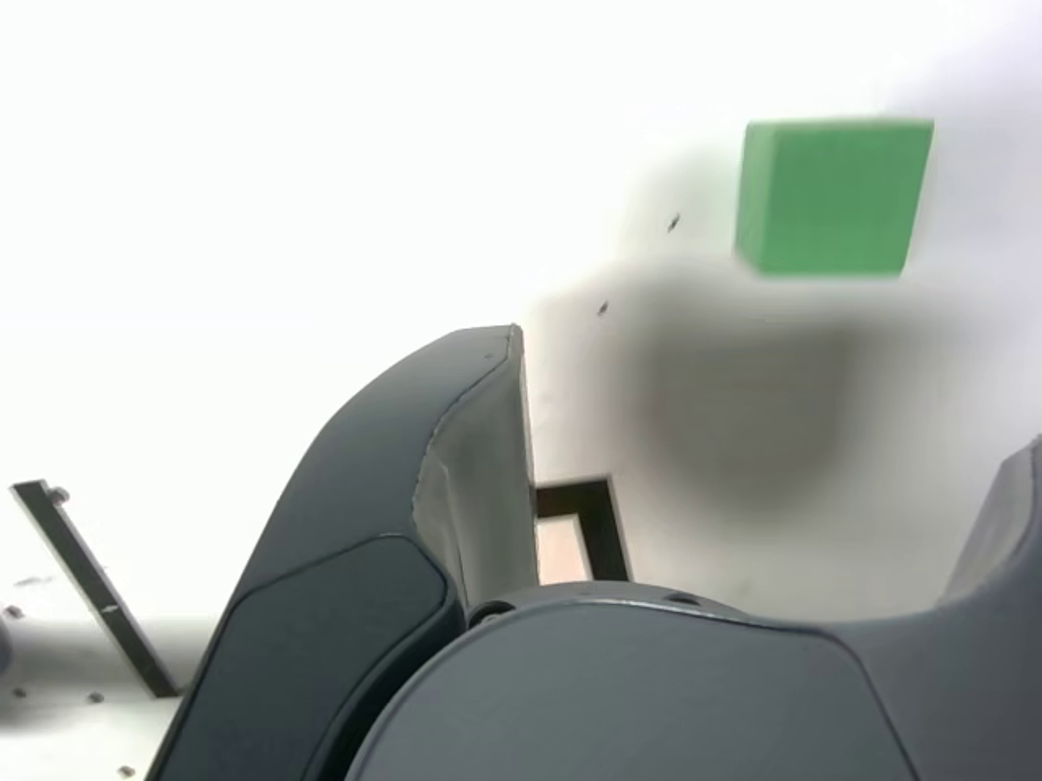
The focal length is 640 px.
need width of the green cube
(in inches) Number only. 1.9
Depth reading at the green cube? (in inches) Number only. 6.7
